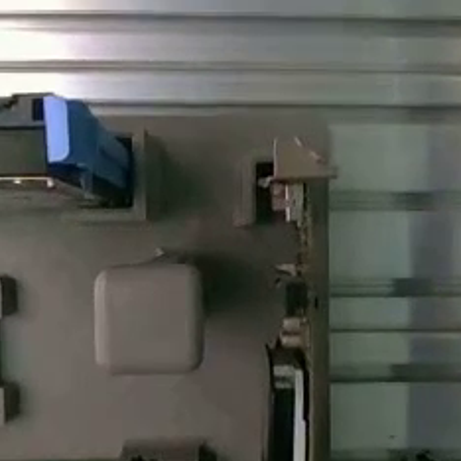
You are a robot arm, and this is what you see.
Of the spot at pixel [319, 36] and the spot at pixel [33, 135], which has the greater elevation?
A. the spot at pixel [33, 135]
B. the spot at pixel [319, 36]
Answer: A
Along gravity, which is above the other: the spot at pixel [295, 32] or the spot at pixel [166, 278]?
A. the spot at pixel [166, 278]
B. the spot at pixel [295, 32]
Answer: A
